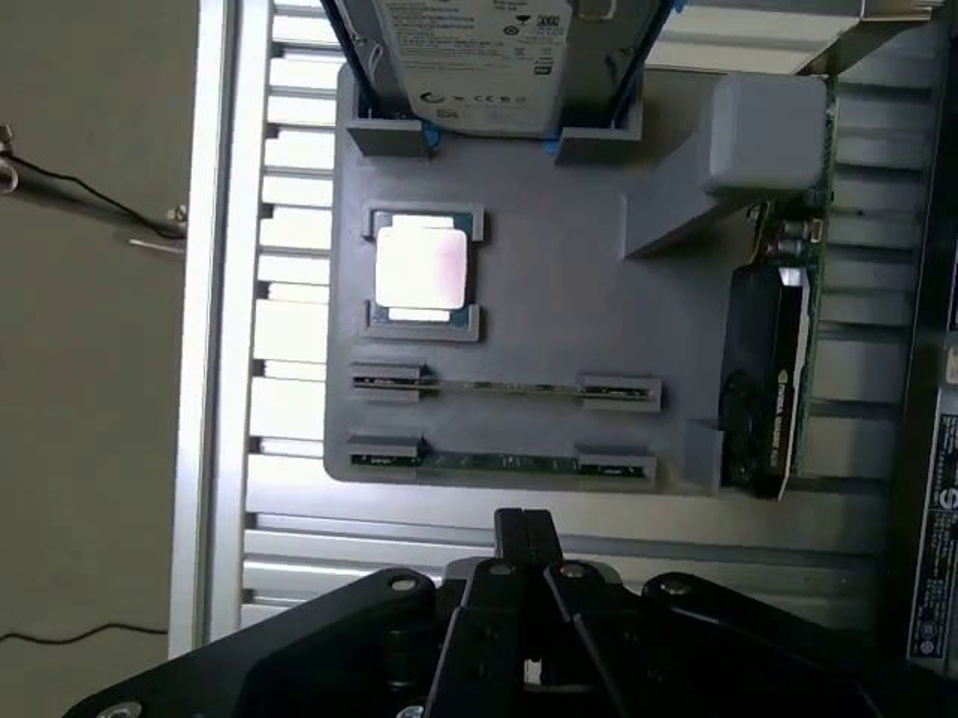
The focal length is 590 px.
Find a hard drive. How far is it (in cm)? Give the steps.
Location: (503, 68)
Opposite edges: (352, 68), (641, 68)
Span in the image = 641 - 352 = 289 px
Actual span: about 10.8 cm
Depth = focal length * actual span / span in the image = 590 * 10.8 / 289 = 22.0 cm
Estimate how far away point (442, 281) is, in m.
0.276
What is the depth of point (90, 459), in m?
1.158
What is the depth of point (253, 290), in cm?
30.0
